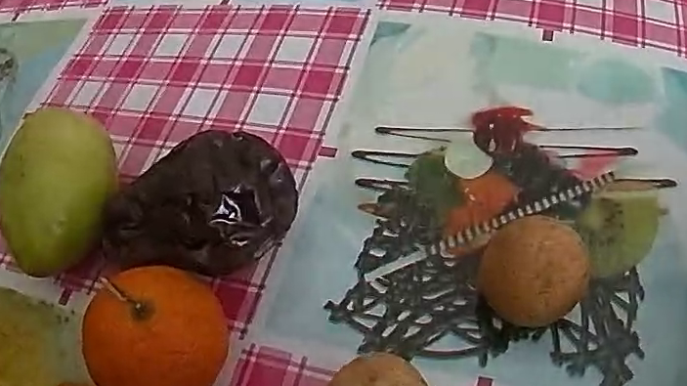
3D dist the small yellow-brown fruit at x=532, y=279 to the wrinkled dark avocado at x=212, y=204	76 millimeters
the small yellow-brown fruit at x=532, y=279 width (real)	27 millimeters
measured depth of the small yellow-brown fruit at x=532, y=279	131 millimeters
